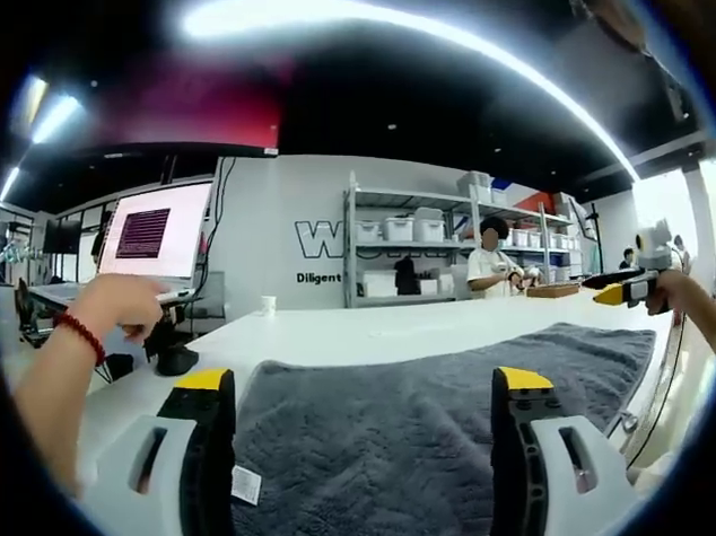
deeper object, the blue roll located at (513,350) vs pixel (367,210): blue roll not found
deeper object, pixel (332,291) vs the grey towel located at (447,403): pixel (332,291)
